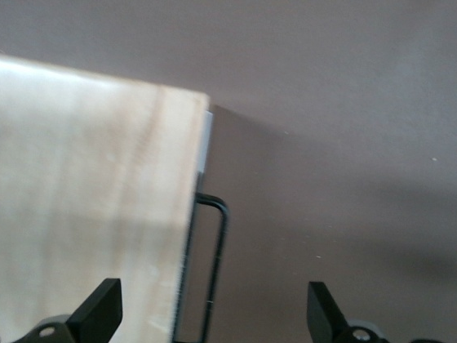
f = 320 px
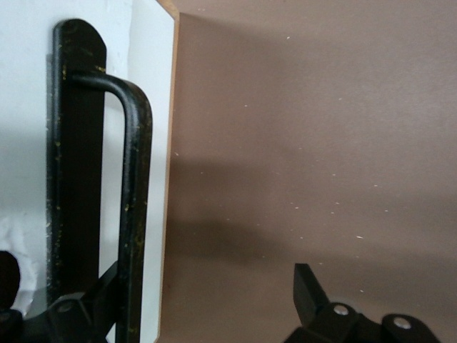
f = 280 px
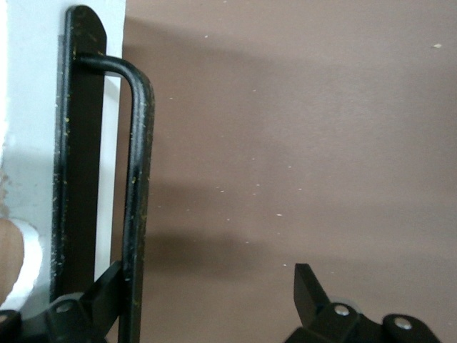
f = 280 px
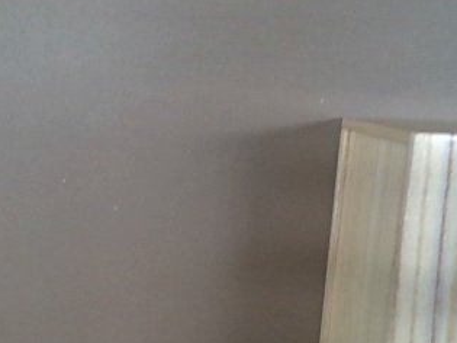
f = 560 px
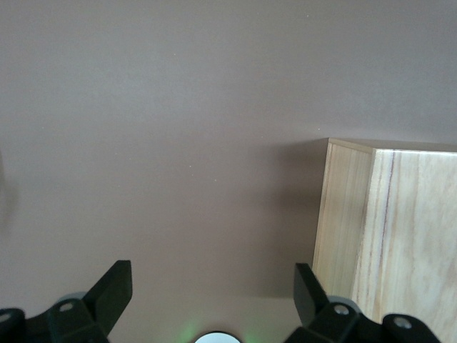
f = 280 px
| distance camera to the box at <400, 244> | 44.6 cm |
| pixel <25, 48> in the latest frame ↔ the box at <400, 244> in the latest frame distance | 82.3 cm |
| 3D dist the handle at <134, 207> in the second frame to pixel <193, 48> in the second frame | 19.4 cm |
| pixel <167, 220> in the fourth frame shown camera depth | 64.1 cm |
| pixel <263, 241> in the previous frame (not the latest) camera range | 65.2 cm |
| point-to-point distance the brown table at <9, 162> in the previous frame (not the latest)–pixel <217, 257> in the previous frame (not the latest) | 26.1 cm |
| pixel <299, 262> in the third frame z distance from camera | 28.0 cm |
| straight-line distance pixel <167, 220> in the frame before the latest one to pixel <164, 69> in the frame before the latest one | 16.8 cm |
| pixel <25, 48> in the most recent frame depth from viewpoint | 58.7 cm |
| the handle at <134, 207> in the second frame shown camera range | 12.0 cm |
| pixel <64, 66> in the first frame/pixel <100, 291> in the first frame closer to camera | pixel <100, 291> in the first frame |
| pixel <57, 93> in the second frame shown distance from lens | 12.5 cm |
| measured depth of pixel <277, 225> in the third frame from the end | 27.9 cm |
